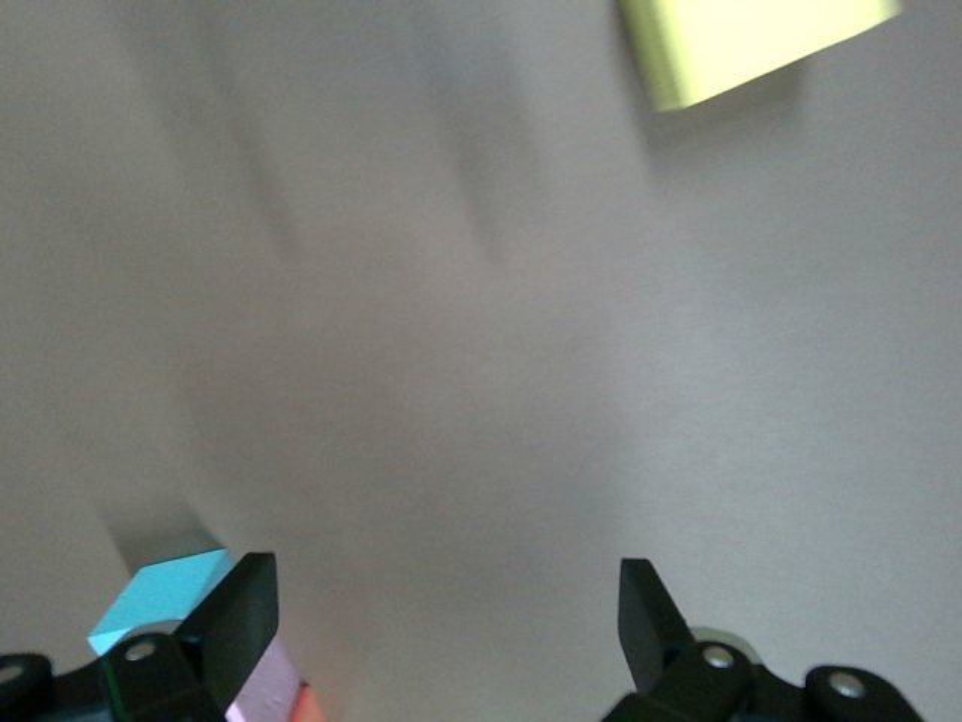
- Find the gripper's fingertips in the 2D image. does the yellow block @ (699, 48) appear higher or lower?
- Higher.
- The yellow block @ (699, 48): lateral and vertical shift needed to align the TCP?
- 0.080m to the right, then 0.163m up.
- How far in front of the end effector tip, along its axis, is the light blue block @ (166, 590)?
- 0.174m.
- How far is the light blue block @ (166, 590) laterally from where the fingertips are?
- 0.181m to the left.
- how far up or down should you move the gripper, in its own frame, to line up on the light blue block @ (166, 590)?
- 0.086m down.
